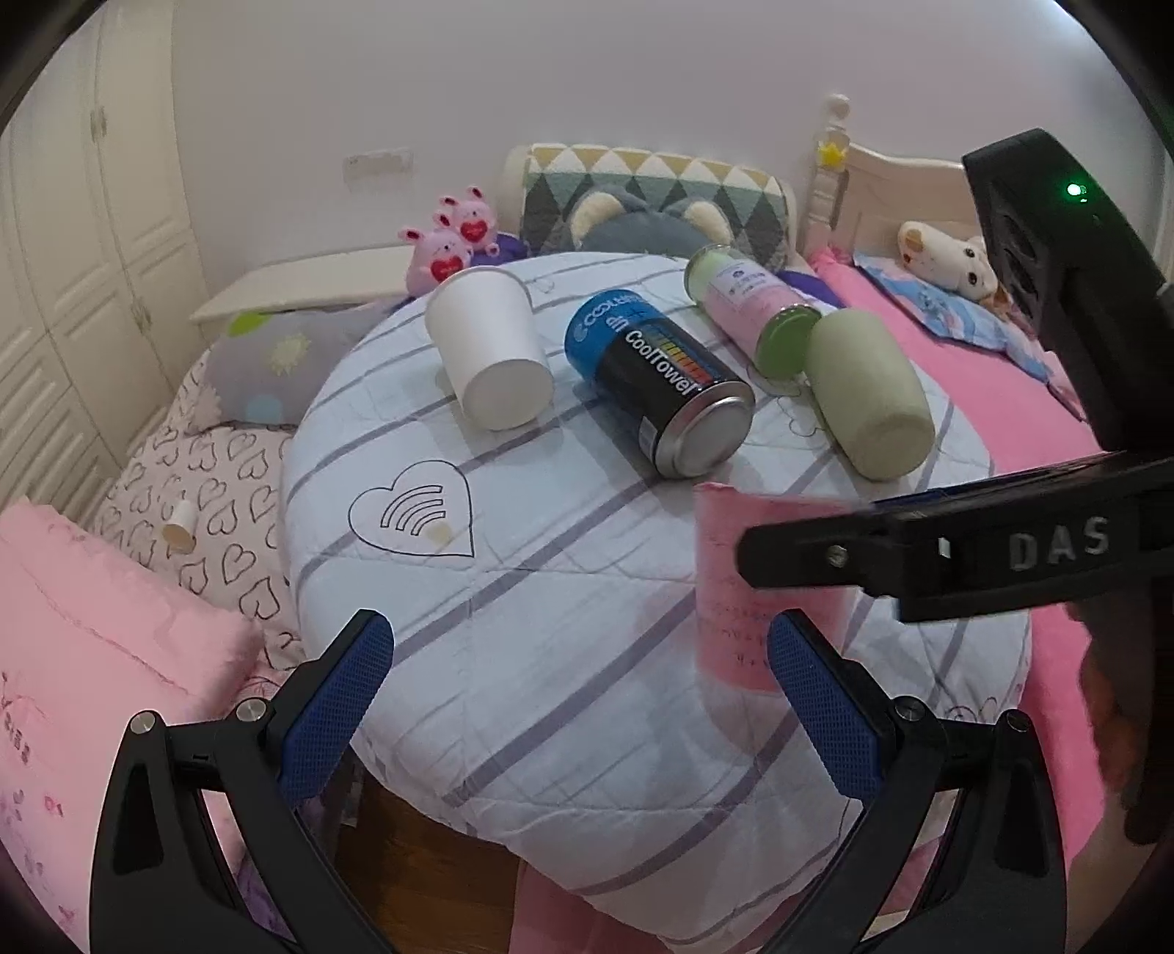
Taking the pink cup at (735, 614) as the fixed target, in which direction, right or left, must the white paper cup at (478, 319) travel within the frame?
right
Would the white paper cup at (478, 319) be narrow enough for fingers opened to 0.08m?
Yes
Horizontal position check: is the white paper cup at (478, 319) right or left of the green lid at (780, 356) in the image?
left
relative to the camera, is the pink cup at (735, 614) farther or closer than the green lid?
closer
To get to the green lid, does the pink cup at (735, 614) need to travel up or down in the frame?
up
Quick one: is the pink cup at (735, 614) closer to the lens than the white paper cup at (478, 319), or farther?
closer
